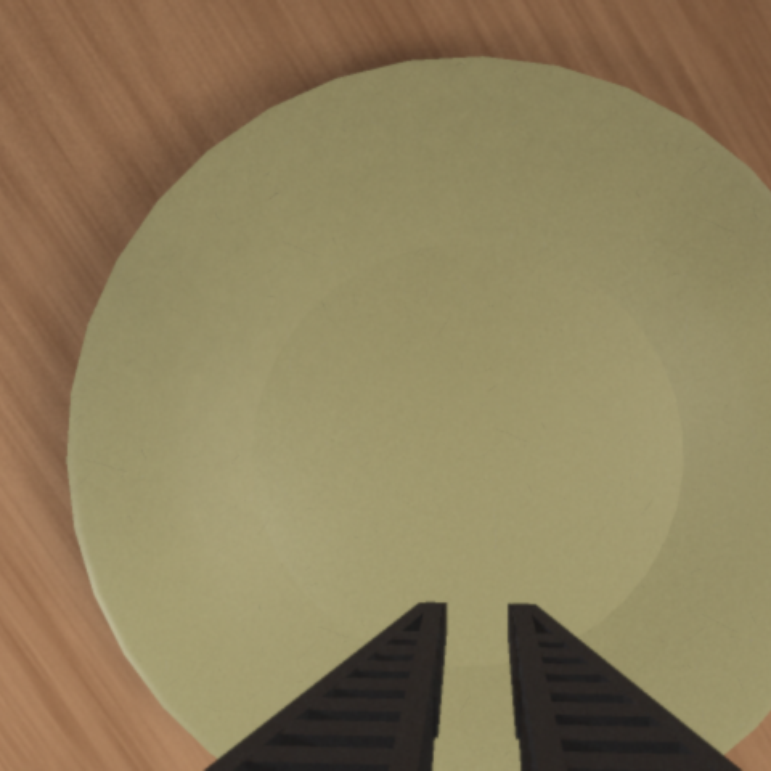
Figure out the three-component gripper-frame offset to the plate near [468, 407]. Report lengths in centimeters. Reply in plain English.
Answer:
0.3 cm left, 1.5 cm up and 12.4 cm forward in the gripper frame.
If the gripper moves 20 cm in the direction it points, is it still short of point [240, 580], or not? (Y/N)
Answer:
N.
How far does the hand have to reach forward to get level with point [543, 13]? Report lengths in centimeters. Tell me briefly.
Answer:
Point [543, 13]: 13.2 cm.
distance gripper fingertips→point [370, 21]? Report lengths in centimeters. Tell me briefly.
Answer:
About 18.9 cm straight-line.
can u tell if point [543, 13] is left or right of gripper
Tell me briefly.
Answer:
Right!
